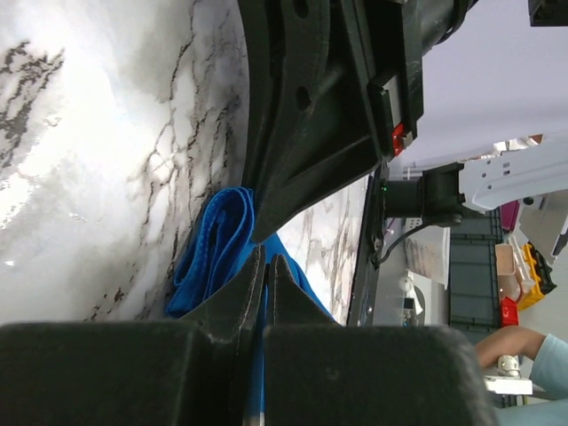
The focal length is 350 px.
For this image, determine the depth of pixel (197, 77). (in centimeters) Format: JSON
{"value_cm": 16.0}
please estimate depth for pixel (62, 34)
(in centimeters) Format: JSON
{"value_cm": 10.3}
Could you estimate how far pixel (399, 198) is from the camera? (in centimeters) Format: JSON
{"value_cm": 54.7}
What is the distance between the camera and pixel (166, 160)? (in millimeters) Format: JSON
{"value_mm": 143}
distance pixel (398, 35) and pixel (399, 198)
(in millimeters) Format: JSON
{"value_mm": 438}
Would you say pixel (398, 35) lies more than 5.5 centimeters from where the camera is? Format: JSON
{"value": true}
